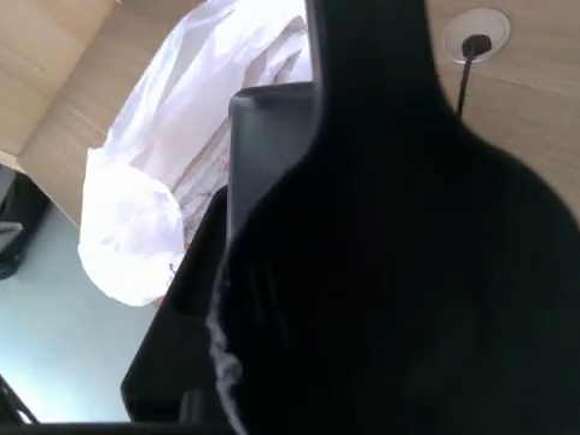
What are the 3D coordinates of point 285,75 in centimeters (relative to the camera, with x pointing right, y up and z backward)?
(-0.6, 16.2, -44.9)

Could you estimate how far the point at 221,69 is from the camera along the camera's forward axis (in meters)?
0.444

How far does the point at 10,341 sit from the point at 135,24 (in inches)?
60.61

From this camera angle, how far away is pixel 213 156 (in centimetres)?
46.2

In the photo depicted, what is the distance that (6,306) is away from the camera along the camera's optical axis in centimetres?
164.6

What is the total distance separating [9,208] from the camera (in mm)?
1566

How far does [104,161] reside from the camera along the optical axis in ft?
1.250

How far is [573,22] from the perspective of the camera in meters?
0.372

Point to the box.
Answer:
[268, 140]

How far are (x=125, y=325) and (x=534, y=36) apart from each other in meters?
1.402

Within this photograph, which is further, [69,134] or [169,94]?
[69,134]

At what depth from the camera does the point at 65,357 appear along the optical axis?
142.7 centimetres

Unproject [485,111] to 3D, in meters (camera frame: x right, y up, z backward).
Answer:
(0.179, 0.098, -0.372)

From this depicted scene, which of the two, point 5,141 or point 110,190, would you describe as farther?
point 5,141

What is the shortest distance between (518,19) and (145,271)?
0.427m

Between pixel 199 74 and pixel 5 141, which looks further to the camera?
pixel 5 141

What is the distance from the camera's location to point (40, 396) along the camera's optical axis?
1405 mm

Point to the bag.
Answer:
(155, 181)

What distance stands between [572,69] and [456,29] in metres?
0.114
